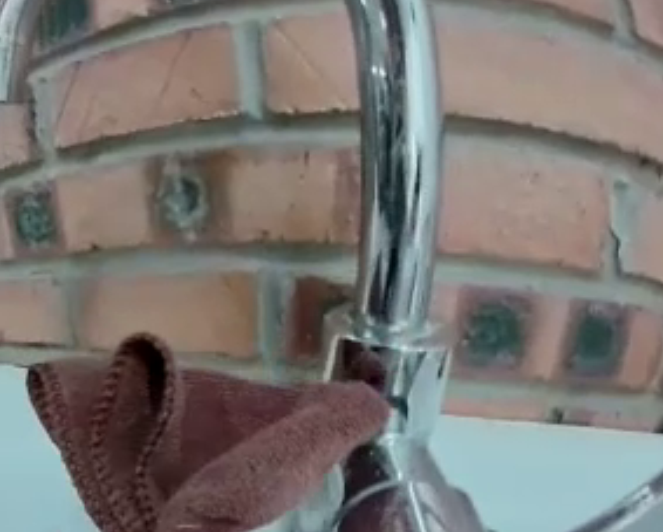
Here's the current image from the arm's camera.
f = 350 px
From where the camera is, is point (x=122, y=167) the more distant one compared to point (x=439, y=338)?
Yes.
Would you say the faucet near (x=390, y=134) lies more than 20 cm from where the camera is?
No.
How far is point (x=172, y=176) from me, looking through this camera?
17.4 cm.
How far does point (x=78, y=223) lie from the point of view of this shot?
17.4 cm.
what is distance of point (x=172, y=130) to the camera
17.1 cm.
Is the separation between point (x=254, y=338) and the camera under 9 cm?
No.
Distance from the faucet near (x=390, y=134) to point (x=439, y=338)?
6.1 cm.
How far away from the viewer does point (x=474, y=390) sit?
19.6 cm.
